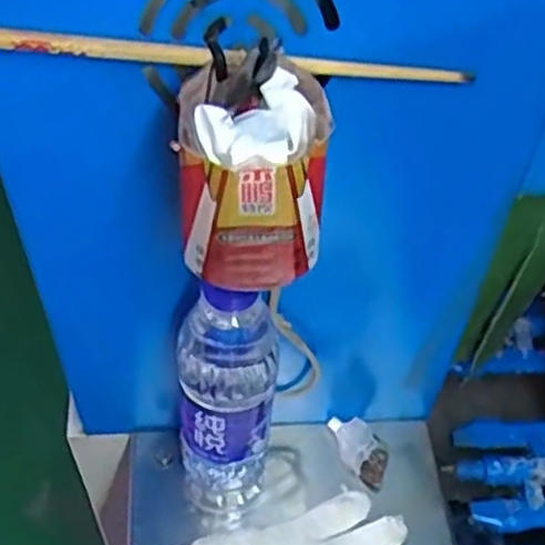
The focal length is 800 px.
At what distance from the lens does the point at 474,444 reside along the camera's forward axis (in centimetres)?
66.0

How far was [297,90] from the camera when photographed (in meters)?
0.360

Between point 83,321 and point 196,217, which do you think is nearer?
point 196,217

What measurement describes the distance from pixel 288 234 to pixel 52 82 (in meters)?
0.143

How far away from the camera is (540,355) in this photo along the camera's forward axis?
72.7cm

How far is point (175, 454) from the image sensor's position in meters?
0.606

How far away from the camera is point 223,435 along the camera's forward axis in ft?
1.666

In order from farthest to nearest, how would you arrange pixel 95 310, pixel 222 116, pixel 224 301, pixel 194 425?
pixel 95 310, pixel 194 425, pixel 224 301, pixel 222 116

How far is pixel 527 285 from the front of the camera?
1.936 ft

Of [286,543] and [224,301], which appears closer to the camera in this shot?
[224,301]

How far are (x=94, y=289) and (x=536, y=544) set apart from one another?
52.8cm

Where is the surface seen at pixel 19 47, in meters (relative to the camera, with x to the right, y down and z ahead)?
(-0.110, -0.098, 0.351)

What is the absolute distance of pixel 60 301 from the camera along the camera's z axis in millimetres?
561

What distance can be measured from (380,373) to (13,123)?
353mm

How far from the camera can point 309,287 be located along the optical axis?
633 millimetres

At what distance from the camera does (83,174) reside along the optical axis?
476 mm

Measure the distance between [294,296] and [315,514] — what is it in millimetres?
173

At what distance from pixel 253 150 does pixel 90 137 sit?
156mm

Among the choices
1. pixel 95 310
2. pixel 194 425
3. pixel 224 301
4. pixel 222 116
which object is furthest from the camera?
pixel 95 310

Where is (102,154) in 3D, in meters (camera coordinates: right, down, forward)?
(-0.099, -0.068, 0.465)

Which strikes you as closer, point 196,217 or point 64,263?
point 196,217

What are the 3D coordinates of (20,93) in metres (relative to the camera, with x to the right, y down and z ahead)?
(-0.125, -0.088, 0.399)

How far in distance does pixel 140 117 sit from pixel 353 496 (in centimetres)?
30.5
